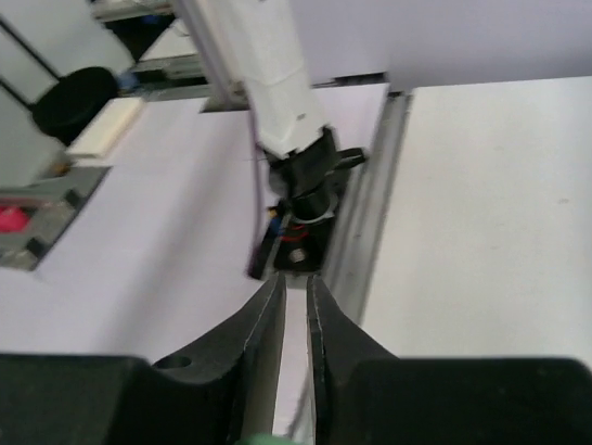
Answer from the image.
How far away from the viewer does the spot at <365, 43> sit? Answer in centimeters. 71.8 centimeters
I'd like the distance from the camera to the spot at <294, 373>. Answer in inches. 17.7 inches
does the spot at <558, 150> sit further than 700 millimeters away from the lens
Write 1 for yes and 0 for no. 0
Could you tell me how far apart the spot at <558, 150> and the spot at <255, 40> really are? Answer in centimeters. 41.8 centimeters
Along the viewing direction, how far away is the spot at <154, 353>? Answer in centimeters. 52.0 centimeters
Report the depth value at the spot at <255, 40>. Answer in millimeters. 364 millimeters
